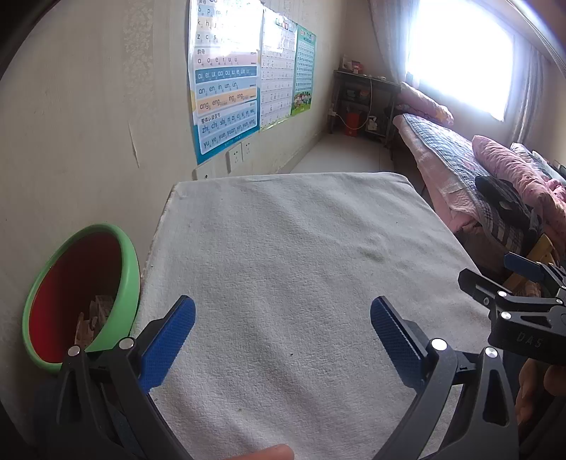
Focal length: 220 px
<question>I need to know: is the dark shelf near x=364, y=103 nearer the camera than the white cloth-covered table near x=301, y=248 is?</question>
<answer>no</answer>
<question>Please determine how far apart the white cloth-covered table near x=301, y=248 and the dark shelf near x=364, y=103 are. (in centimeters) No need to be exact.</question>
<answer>236 cm</answer>
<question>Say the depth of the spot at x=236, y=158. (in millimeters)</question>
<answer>771 mm</answer>
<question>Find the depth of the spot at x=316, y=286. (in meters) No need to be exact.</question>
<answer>0.25 m</answer>
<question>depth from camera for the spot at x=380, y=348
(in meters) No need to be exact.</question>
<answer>0.20 m</answer>
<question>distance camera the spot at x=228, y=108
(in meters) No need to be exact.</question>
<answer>0.61 m</answer>
